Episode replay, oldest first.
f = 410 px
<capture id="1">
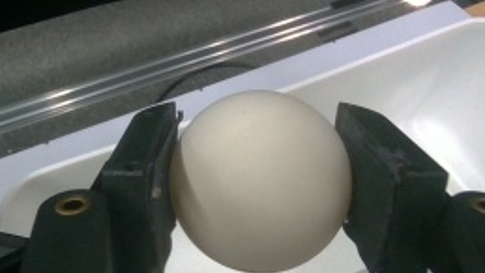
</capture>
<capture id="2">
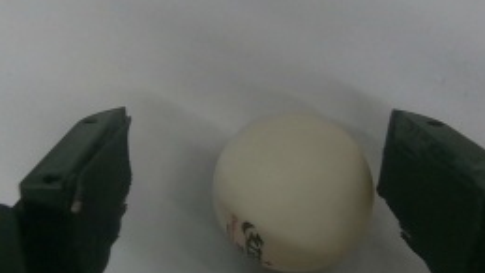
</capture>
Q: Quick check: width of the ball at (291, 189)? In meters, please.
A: 0.037 m
